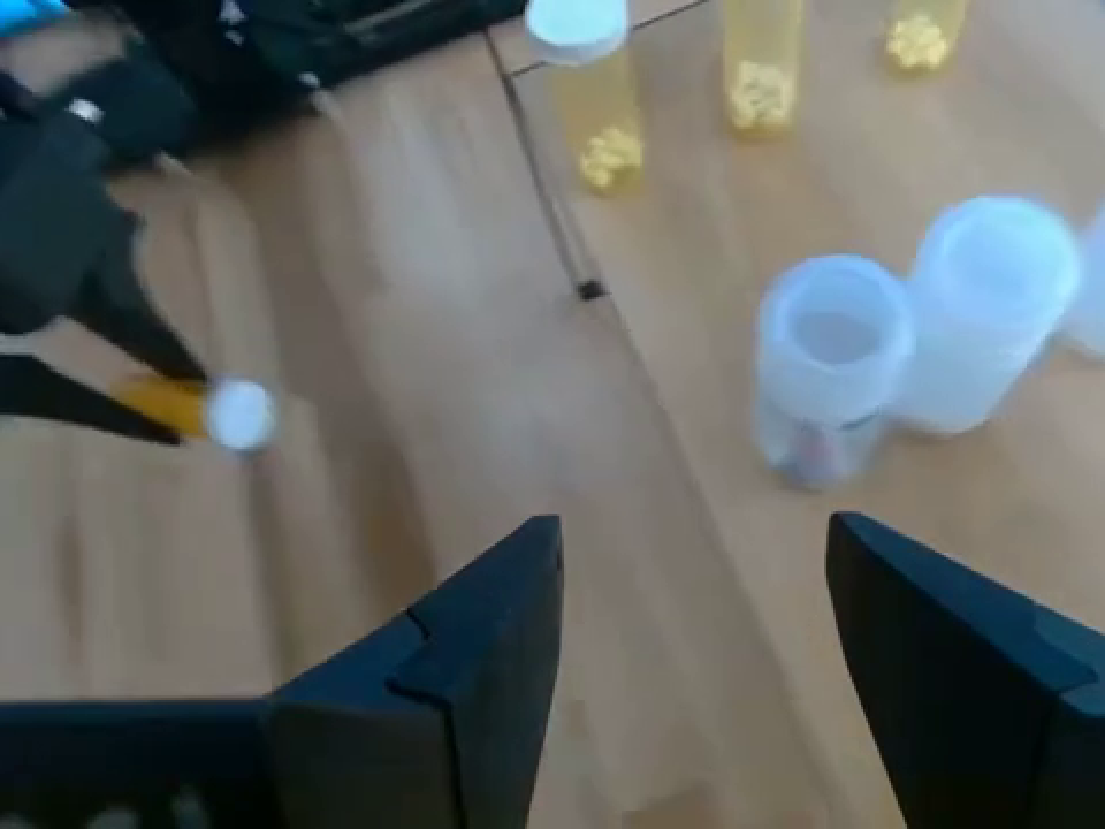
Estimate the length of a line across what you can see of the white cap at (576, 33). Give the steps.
Actual span ≈ 2.6 cm
Edge pixels: (528, 33), (627, 33)
Span in pixels = 627 - 528 = 99 px
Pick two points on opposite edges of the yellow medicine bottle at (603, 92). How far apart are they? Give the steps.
Actual span ≈ 2.3 cm
Edge pixels: (554, 99), (634, 89)
Span in pixels = √((634 - 554)² + (99 - 89)²) = 81 px
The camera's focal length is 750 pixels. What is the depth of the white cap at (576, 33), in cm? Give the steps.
Depth = focal length · actual span / span in pixels = 750 · 2.6 / 99 = 19.7 cm
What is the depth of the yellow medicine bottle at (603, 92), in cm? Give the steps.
Depth = focal length · actual span / span in pixels = 750 · 2.3 / 81 = 21.3 cm
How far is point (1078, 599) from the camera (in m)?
0.18
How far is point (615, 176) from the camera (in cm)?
24.2
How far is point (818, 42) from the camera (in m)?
0.26
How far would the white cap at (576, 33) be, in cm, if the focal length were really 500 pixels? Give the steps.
Depth = focal length · actual span / span in pixels = 500 · 2.6 / 99 = 13.1 cm
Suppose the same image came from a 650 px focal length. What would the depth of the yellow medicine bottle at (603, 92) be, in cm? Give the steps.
Depth = focal length · actual span / span in pixels = 650 · 2.3 / 81 = 18.5 cm
